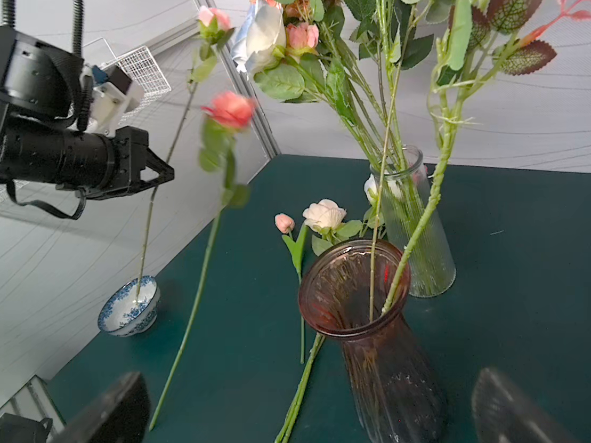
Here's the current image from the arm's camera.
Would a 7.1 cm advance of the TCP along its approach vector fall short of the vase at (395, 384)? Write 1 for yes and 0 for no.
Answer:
1
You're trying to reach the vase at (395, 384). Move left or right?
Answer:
right
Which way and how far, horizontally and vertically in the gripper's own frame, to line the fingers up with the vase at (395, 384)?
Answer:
right: 8.3 cm; down: 21.2 cm
